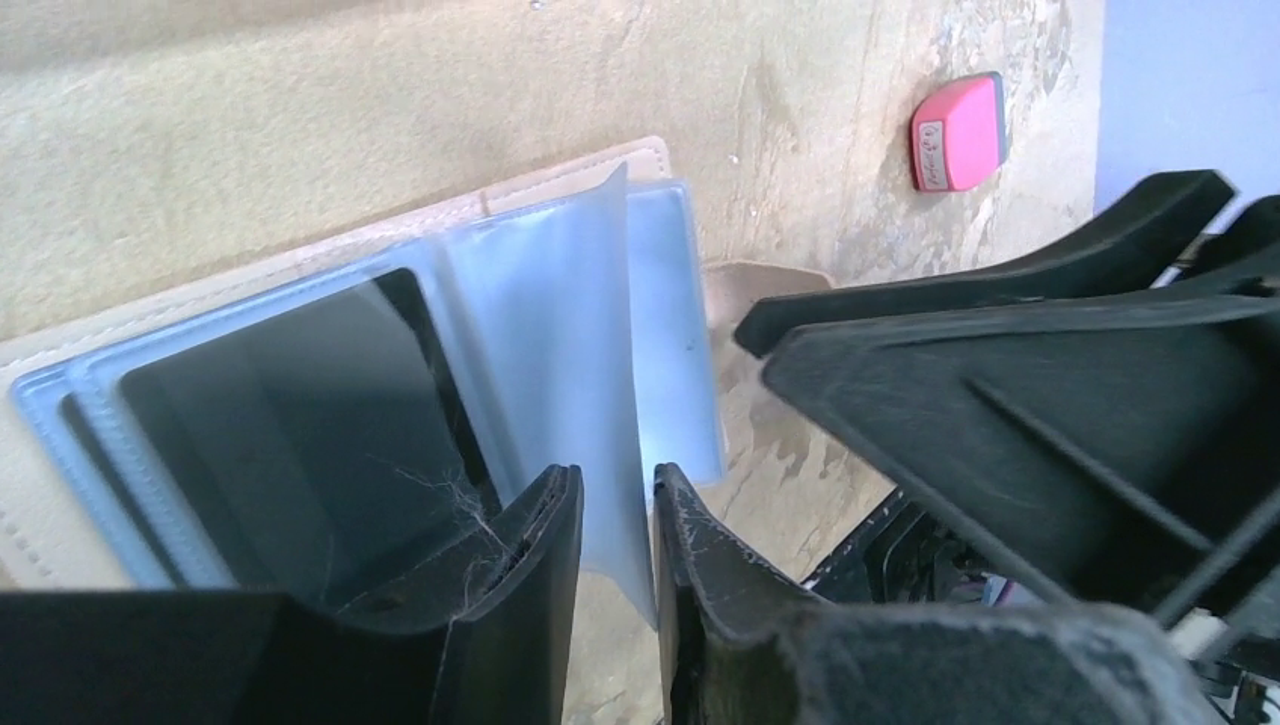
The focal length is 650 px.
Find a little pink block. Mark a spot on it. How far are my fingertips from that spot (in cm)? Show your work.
Where the fingertips would meet: at (615, 479), depth ≈ 14.8 cm
Little pink block: at (957, 121), depth ≈ 27.3 cm
Ahead = object depth - fingertip depth = 27.3 - 14.8 = 12.5 cm
Right of the fingertips ≈ 13.8 cm
Down from the fingertips ≈ -13.0 cm
Straight-line distance = sqrt(ahead^2 + right^2 + down^2) = sqrt(12.5^2 + 13.8^2 + (-13.0)^2) = 22.7 cm
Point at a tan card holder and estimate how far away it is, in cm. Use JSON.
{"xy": [55, 552], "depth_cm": 10.9}
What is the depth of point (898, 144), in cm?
27.7
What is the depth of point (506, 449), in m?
0.16
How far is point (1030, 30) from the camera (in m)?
0.36
